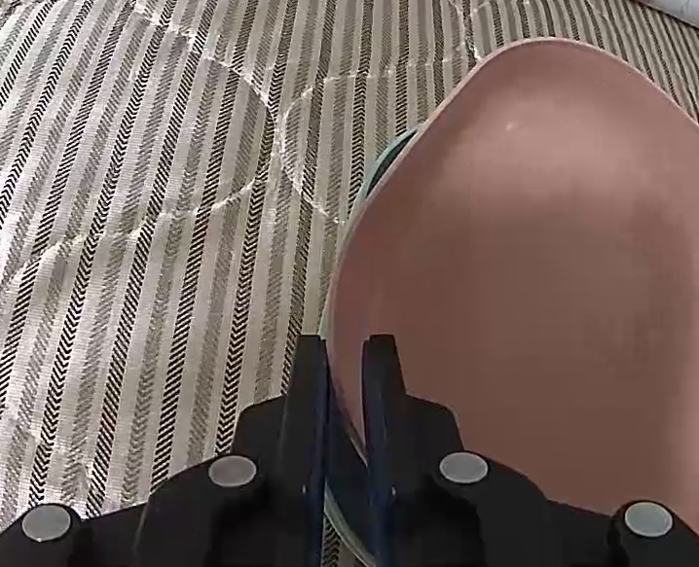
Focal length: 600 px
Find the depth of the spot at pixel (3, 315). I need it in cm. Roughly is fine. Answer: 15
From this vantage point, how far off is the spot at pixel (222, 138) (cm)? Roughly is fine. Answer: 19
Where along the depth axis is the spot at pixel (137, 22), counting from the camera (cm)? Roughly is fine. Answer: 20
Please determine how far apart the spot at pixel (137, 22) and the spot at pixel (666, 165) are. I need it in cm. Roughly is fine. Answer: 20
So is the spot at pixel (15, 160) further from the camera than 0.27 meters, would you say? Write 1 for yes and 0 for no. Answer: 0
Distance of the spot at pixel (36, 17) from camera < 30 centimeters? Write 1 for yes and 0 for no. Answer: 1
